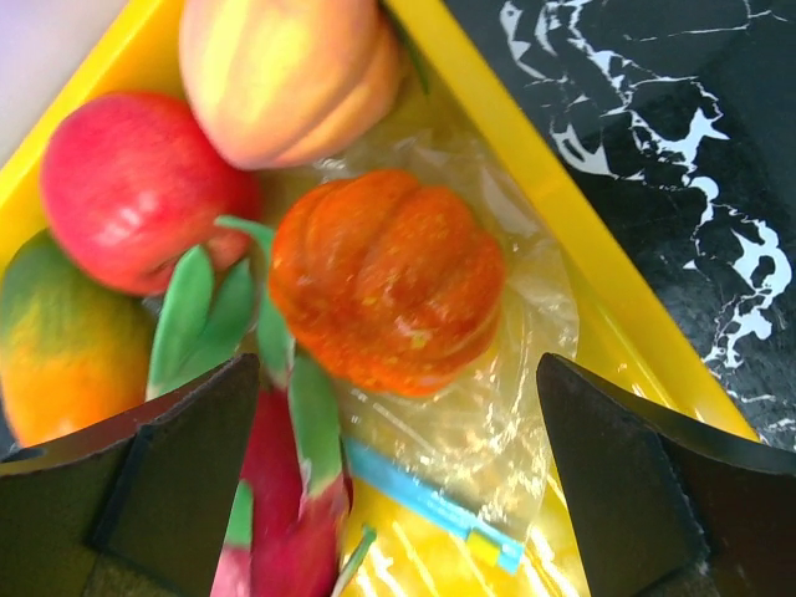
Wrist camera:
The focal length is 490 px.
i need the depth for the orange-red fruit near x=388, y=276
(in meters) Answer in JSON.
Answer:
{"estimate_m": 0.138}
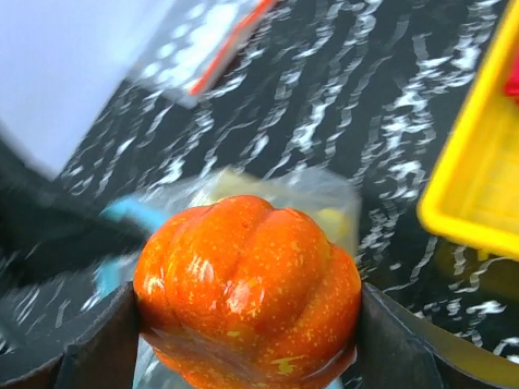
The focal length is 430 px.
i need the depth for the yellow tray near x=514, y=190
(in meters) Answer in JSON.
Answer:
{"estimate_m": 0.362}
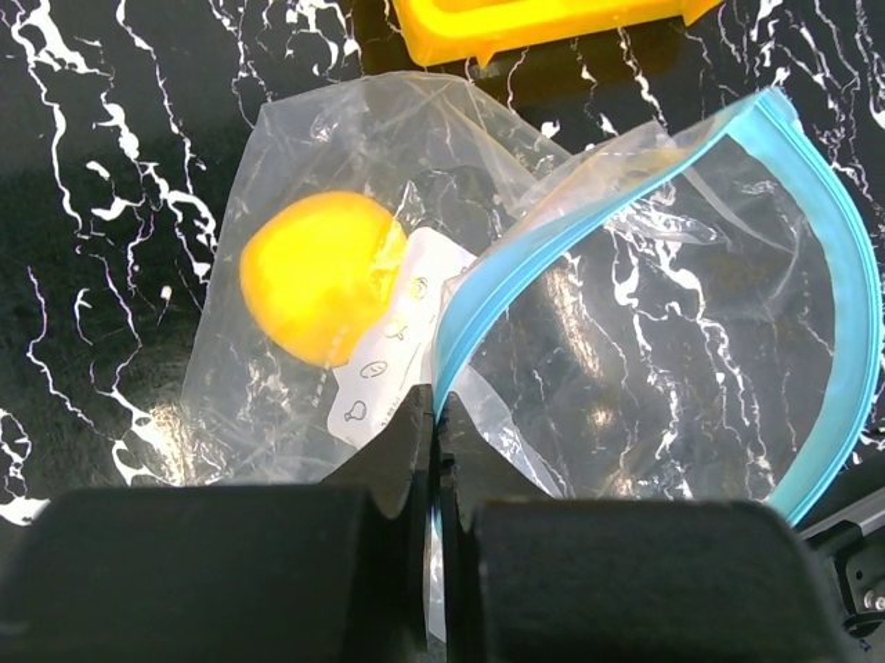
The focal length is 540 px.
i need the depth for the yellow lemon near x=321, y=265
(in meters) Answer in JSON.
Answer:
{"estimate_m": 0.255}
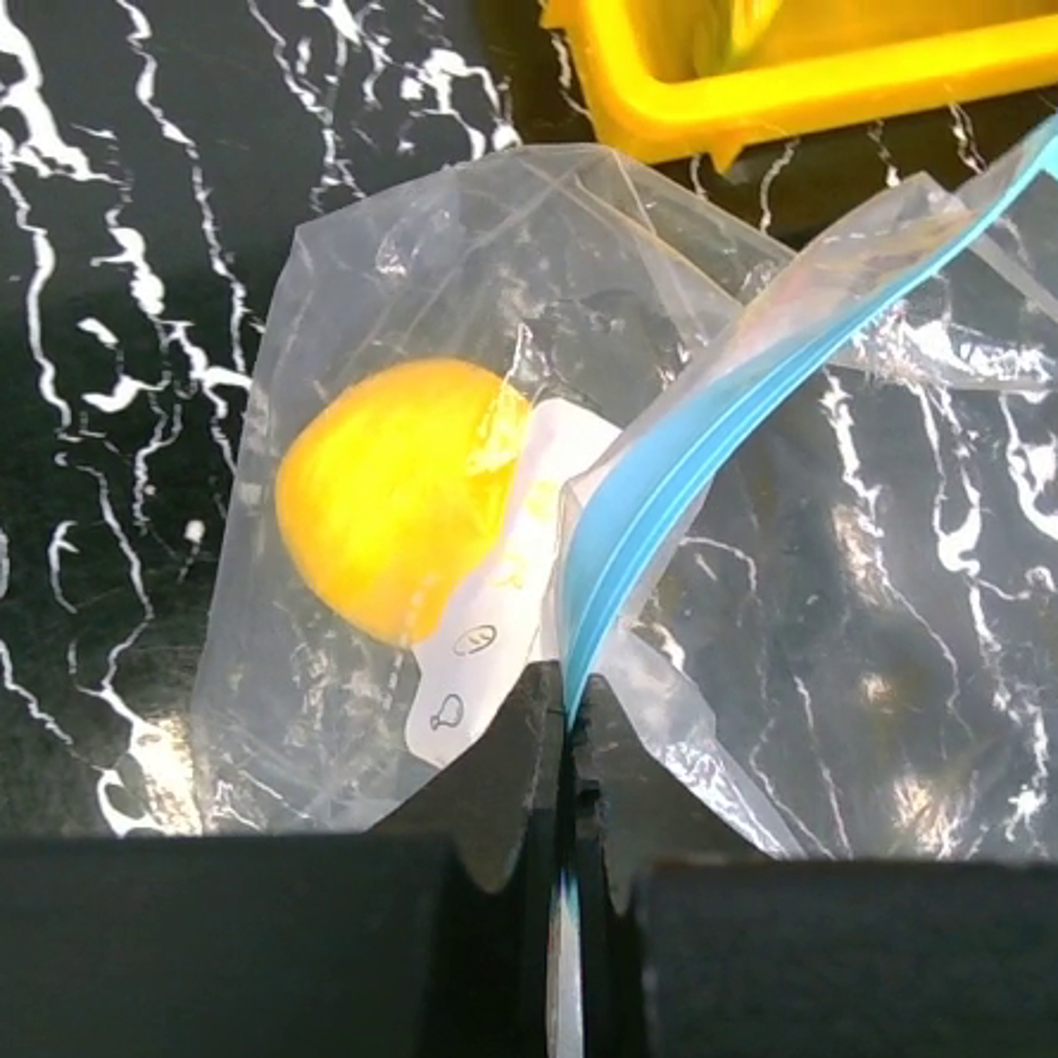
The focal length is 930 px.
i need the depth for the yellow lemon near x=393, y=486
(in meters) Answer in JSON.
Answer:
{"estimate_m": 0.263}
